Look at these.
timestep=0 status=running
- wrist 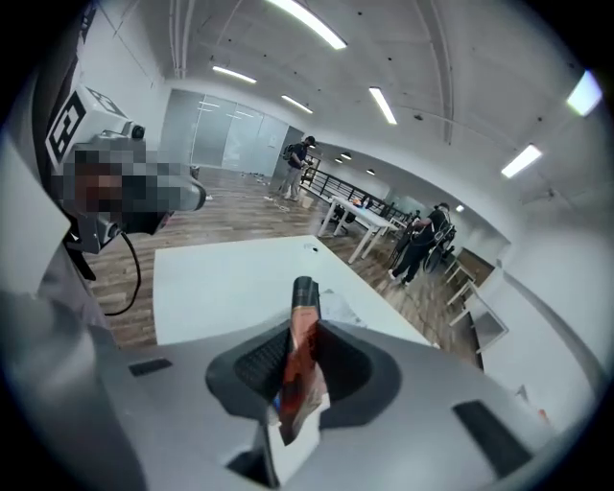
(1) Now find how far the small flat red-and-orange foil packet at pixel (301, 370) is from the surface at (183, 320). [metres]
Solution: 0.25 meters
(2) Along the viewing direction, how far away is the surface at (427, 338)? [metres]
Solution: 1.39 meters
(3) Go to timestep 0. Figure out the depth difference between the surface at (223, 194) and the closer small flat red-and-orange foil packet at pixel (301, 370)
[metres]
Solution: 2.49 meters
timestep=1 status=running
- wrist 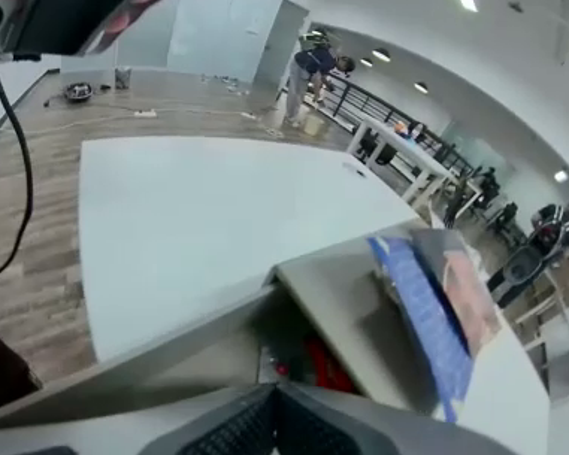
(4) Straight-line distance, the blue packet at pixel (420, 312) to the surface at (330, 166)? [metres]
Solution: 0.42 meters
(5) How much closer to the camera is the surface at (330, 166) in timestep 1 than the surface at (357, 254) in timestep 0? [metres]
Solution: 1.58 meters
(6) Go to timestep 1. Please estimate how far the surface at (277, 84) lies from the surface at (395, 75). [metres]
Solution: 2.77 meters
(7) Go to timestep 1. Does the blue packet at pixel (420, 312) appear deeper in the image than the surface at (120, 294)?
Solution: nope
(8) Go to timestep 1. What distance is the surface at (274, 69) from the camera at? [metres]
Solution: 5.16 meters
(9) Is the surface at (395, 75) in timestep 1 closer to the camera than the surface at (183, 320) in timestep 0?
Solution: nope
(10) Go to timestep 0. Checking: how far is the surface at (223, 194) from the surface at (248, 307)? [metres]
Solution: 3.04 meters
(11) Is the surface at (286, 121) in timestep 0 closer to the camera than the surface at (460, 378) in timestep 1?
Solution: nope
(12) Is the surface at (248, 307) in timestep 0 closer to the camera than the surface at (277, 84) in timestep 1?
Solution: yep
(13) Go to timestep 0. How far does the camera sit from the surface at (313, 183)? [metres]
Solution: 5.46 meters
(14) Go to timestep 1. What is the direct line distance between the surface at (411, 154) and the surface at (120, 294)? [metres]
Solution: 2.11 meters
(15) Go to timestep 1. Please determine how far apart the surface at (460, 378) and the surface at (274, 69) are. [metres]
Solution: 6.45 meters
